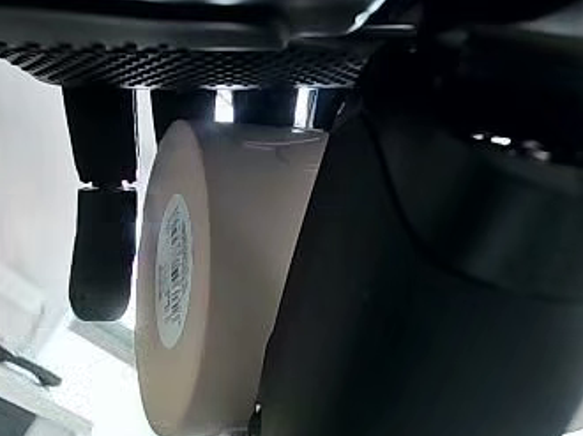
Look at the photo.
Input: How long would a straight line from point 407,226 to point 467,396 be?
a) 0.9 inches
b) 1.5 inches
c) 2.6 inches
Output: a
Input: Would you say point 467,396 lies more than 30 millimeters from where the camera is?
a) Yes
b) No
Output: a
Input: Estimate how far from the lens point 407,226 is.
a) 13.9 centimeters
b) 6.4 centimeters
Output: b
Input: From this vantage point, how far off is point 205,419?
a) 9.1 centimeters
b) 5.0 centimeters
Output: a
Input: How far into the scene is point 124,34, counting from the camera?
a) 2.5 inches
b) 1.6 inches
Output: a
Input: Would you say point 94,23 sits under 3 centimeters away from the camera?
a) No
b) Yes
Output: a
